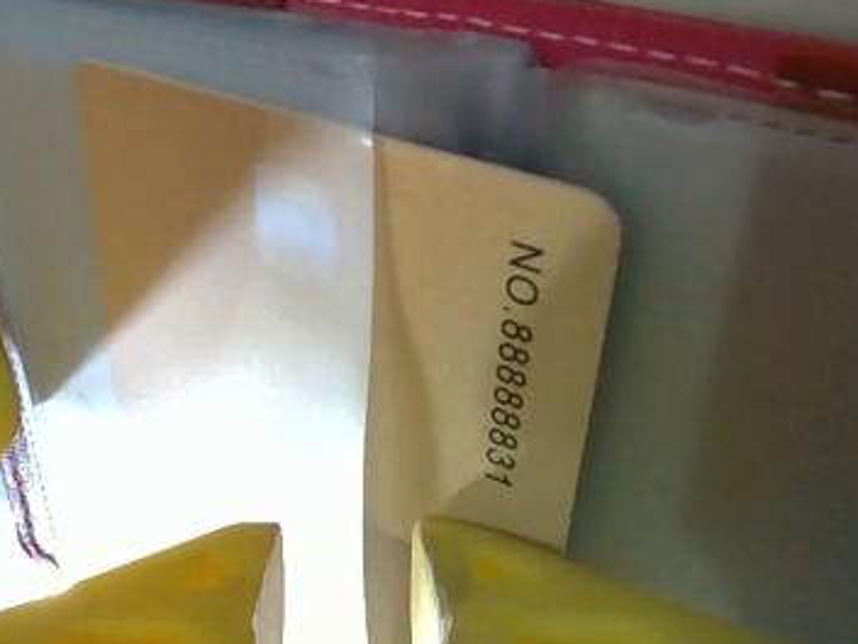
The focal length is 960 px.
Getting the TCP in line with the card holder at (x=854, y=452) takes 0.037 meters right and 0.025 meters up.
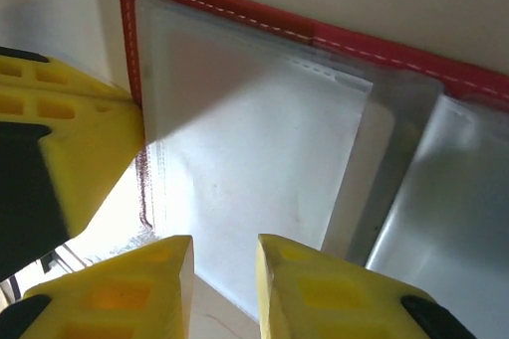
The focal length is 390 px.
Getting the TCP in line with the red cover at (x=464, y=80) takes 0.039 meters right and 0.048 meters up.
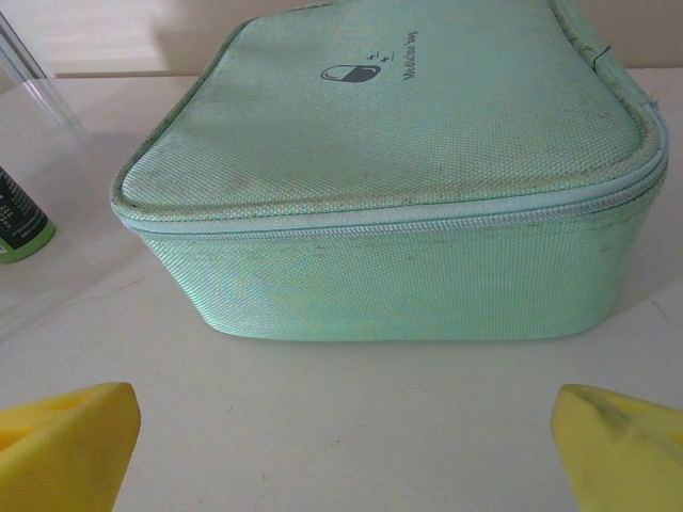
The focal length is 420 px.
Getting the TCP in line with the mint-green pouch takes 0.012 meters right and 0.031 meters up.
